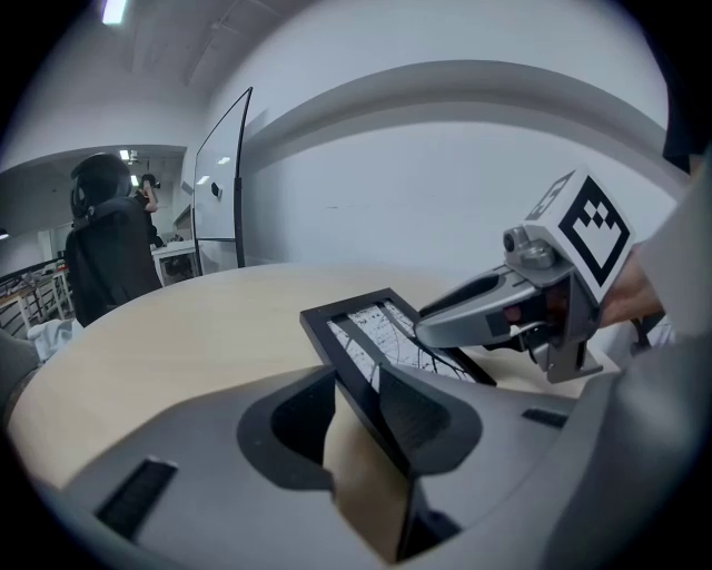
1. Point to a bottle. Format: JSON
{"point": null}
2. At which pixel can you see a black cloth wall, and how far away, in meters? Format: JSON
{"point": null, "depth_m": null}
